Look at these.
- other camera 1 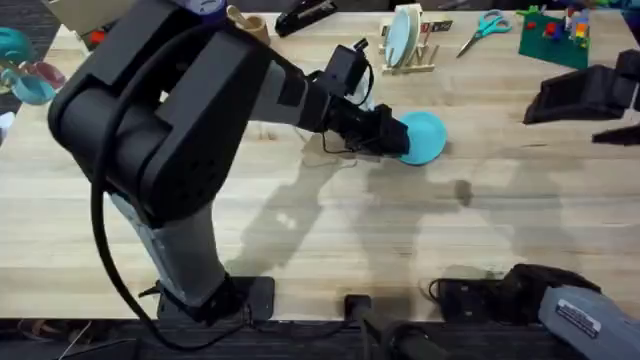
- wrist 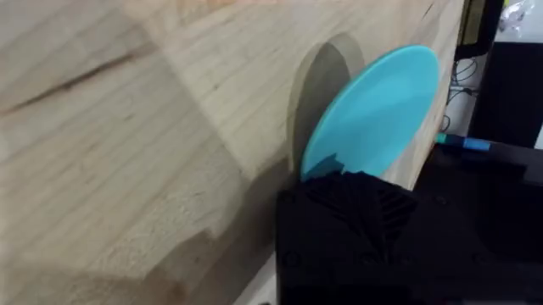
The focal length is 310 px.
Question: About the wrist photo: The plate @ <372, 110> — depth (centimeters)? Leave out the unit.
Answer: 18

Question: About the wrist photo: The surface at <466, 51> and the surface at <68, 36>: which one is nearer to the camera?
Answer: surface at <68, 36>

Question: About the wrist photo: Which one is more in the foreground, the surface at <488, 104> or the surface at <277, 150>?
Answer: surface at <277, 150>

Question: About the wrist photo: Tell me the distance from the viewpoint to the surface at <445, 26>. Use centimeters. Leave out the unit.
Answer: 51

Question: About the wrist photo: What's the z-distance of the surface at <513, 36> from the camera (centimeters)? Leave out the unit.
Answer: 181

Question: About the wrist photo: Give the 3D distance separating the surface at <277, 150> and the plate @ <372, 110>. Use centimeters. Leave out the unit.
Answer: 6

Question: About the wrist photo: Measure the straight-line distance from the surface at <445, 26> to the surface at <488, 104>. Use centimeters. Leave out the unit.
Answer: 181

